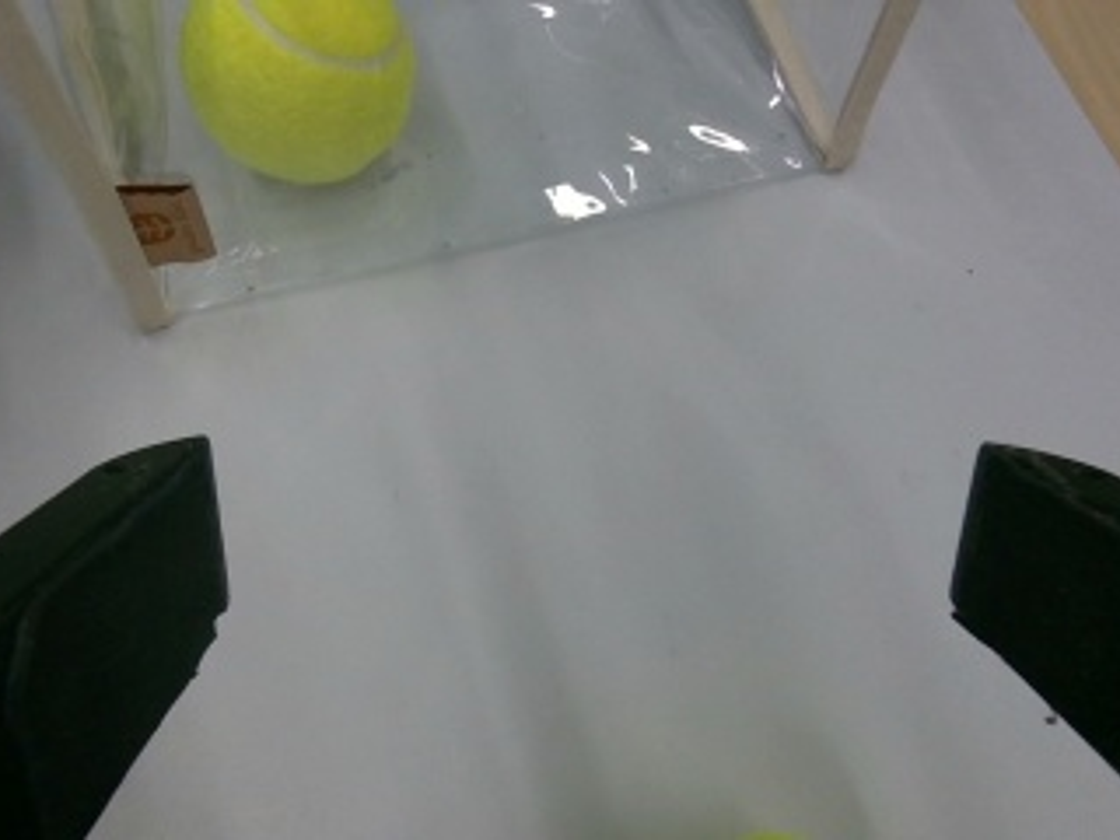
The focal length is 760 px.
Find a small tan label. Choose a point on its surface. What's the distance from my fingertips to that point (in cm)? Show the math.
Where the fingertips would meet: pixel (584, 463), depth ≈ 11.2 cm
Small tan label: pixel (162, 218), depth ≈ 19.2 cm
Forward = object depth - fingertip depth = 19.2 - 11.2 = 8.0 cm
Right of the fingertips ≈ -10.1 cm
Down from the fingertips ≈ -5.7 cm
Total distance = sqrt(forward^2 + right^2 + down^2) = sqrt(8.0^2 + (-10.1)^2 + (-5.7)^2) = 14.1 cm
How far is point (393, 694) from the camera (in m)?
0.205
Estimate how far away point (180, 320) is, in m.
0.235
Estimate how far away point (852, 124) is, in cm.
26.3
